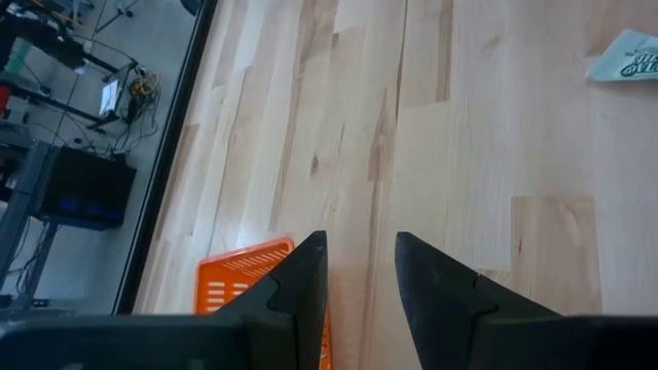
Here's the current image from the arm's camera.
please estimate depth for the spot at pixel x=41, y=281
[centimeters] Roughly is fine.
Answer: That's 280 cm.
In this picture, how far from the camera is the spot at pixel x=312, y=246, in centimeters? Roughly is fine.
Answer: It's 9 cm away.
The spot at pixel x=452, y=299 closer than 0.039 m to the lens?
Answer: No
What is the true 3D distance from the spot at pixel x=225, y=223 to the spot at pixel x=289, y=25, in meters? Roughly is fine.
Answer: 0.26 m
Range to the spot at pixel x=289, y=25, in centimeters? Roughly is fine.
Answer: Looks like 42 cm.
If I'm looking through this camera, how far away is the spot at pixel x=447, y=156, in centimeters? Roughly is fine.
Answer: Its depth is about 25 cm.
